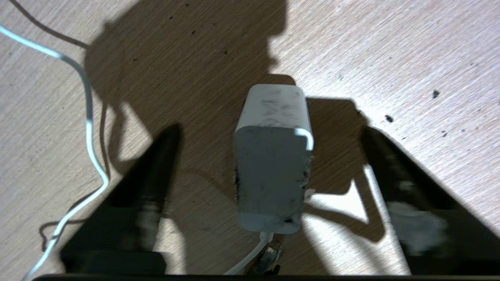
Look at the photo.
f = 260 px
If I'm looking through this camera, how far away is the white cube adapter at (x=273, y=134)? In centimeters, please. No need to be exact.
8 cm.
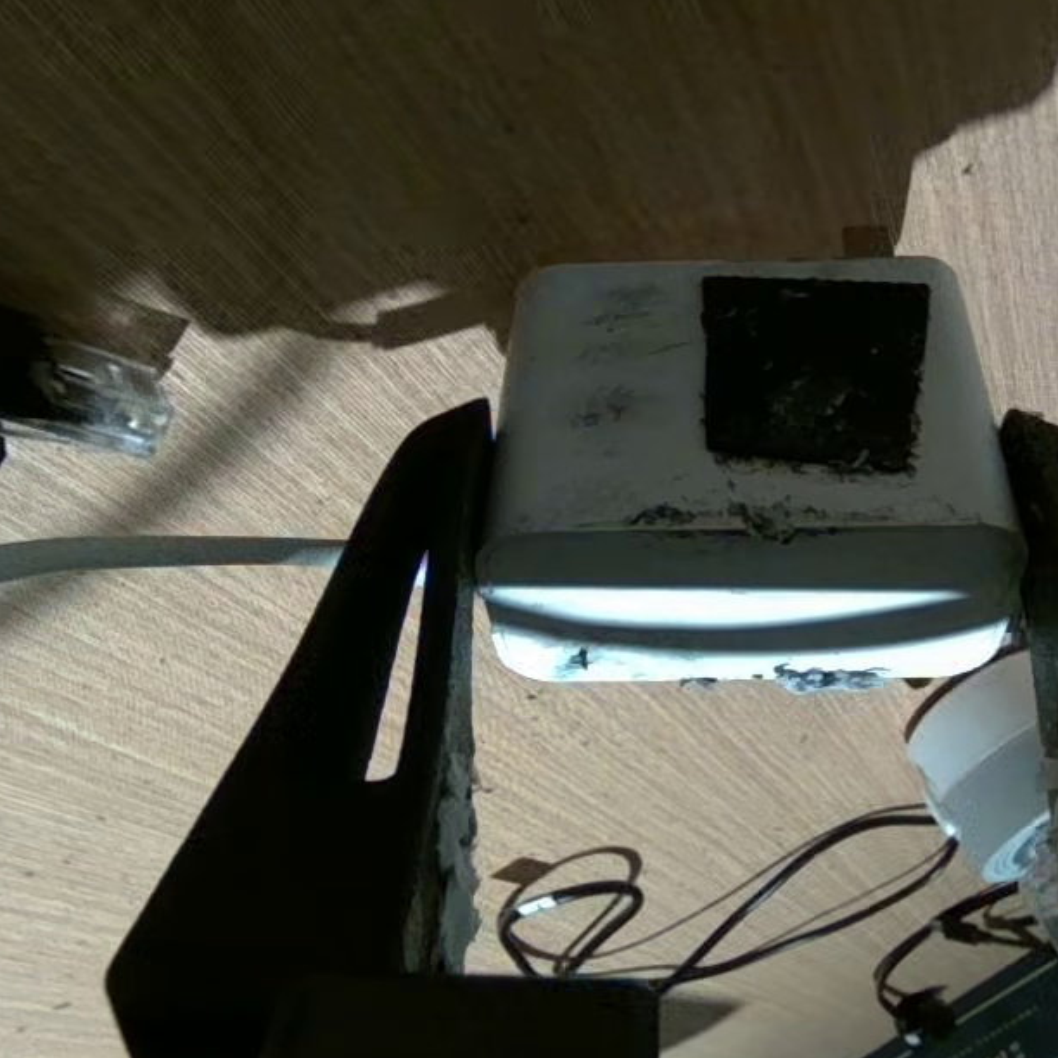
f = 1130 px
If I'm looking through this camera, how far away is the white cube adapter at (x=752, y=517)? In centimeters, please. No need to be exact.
11 cm.
